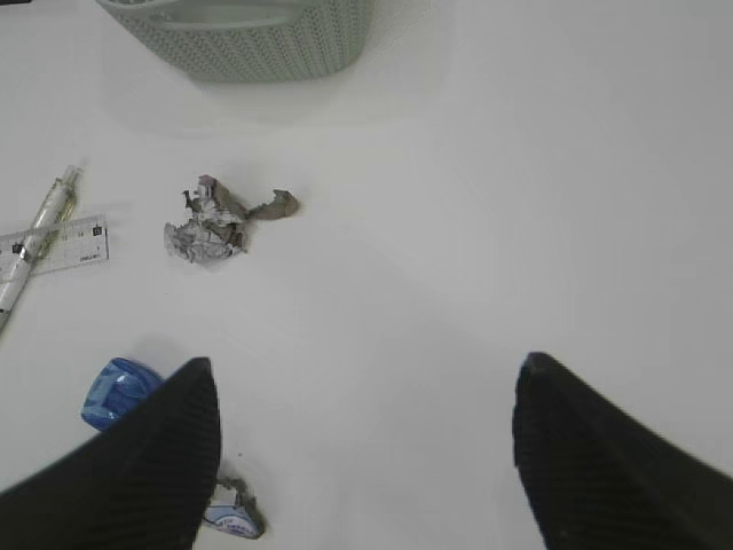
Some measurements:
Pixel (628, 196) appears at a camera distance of 31.5 cm.
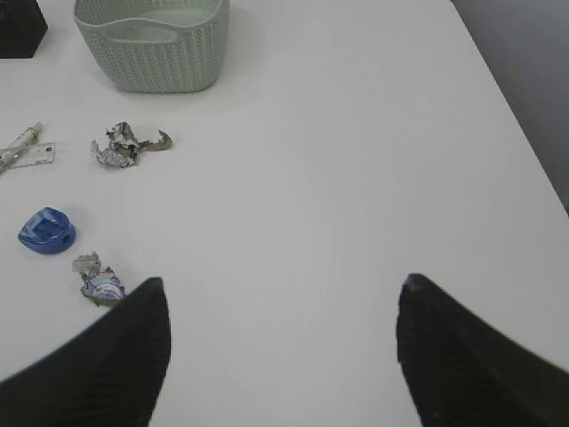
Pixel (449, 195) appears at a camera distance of 42.3 cm.
